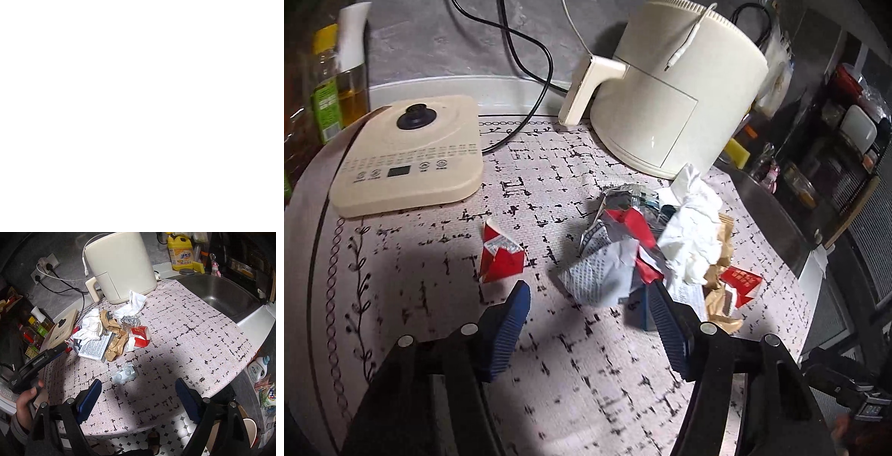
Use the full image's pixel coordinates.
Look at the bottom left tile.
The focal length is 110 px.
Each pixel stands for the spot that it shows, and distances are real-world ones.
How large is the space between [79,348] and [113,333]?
99mm

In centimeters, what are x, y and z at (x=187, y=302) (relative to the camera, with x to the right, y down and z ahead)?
(14.0, -13.4, 25.6)

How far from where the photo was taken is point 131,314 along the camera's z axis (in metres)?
0.300

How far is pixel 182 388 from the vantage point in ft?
0.302

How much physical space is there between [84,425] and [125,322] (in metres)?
0.249

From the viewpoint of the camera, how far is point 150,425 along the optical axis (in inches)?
5.42

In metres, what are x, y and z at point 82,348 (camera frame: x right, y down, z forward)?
(-0.130, -0.004, 0.227)

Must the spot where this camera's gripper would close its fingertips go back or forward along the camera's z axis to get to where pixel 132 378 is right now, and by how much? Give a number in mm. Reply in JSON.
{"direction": "forward", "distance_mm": 56}

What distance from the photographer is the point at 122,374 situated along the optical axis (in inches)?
7.32

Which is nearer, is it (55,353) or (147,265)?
(55,353)

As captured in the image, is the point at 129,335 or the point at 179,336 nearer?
the point at 179,336

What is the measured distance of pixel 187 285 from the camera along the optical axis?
1.321ft

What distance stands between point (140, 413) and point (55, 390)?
27.0 centimetres

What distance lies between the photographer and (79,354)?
21.9 cm

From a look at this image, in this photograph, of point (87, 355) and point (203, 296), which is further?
point (203, 296)

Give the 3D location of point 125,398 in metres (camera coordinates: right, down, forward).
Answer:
(-0.022, 0.087, 0.174)

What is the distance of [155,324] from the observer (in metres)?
0.250

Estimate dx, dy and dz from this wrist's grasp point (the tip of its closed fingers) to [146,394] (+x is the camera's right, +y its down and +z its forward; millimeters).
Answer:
(14, 39, 39)

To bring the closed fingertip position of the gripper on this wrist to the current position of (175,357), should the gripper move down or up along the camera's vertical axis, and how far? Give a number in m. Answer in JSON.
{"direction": "up", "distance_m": 0.023}

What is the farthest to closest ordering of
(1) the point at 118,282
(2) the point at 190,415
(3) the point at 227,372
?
1. (1) the point at 118,282
2. (3) the point at 227,372
3. (2) the point at 190,415

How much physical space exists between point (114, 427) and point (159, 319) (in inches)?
10.15

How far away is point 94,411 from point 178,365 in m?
0.186

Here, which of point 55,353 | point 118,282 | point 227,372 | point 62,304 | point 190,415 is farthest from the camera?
point 62,304

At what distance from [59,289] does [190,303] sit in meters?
0.600

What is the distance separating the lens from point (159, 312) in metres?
0.274

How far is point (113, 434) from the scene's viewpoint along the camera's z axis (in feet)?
0.476

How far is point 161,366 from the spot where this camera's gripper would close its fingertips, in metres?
0.072
